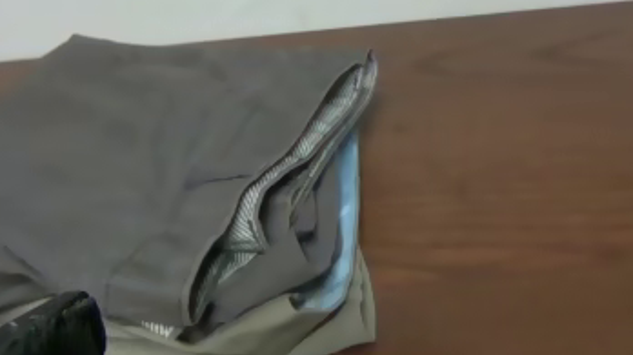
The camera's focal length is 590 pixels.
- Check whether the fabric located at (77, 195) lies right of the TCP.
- no
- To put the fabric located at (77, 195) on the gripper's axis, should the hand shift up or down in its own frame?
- down
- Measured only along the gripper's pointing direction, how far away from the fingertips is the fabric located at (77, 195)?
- 17.3 centimetres
